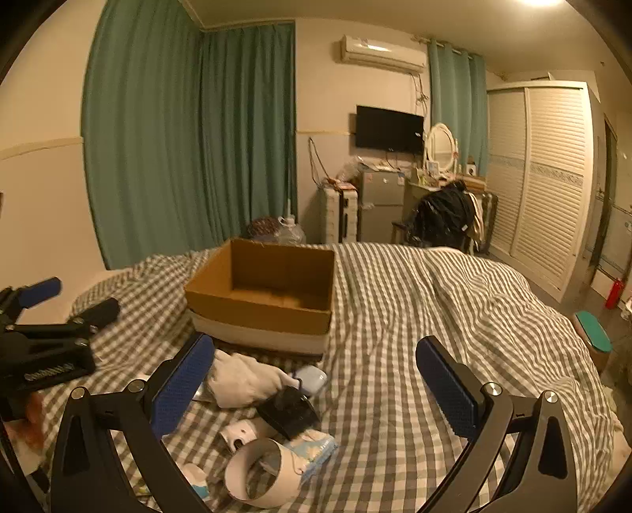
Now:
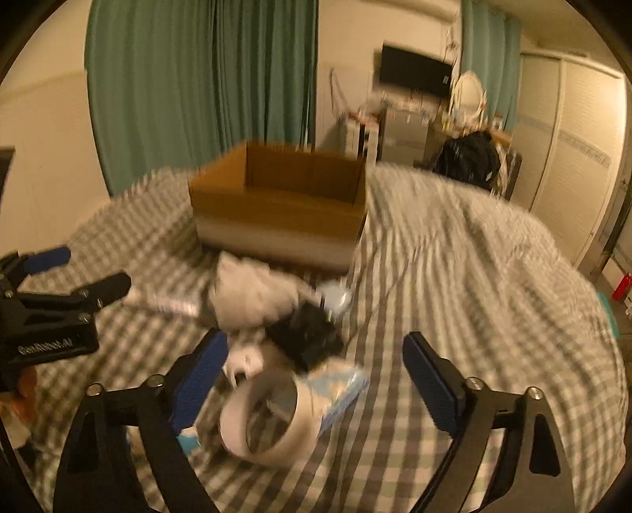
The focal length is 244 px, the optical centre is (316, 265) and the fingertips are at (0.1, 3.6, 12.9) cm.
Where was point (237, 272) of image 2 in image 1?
[230, 363]
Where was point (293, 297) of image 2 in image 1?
[277, 383]
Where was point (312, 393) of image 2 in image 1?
[293, 455]
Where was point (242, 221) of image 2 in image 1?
[231, 320]
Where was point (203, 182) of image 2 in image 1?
[195, 284]
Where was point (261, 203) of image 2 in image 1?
[245, 304]
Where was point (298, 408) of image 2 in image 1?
[283, 465]
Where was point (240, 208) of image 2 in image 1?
[229, 309]
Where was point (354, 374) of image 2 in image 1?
[327, 440]
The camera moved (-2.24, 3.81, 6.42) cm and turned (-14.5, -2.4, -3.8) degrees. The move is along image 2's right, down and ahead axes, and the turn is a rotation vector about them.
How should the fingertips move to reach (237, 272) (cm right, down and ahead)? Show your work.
In image 1: (230, 363)
Lens distortion: too large to triangulate
Depth by eye: about 24.1 cm
Right of the camera: about -8.0 cm
Down from the camera: about 0.8 cm
Offset = (right, down, depth) - fingertips = (-8.0, 0.8, 24.1) - (0.1, 3.6, 12.9) = (-8.1, -2.8, 11.2) cm
If I closed now, would that point be between the fingertips? no
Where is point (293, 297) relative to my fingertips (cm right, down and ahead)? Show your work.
In image 1: (277, 383)
Lens distortion: too large to triangulate
Depth by eye: about 25.9 cm
Right of the camera = (x - centre x) * depth / focal length = (293 - 316) * 25.9 / 244 = -2.4 cm
Down from the camera = (y - centre y) * depth / focal length = (297 - 265) * 25.9 / 244 = 3.4 cm
Offset = (right, down, depth) - fingertips = (-2.4, 3.4, 25.9) - (0.1, 3.6, 12.9) = (-2.5, -0.2, 13.0) cm
If I closed now, would that point be between the fingertips? no
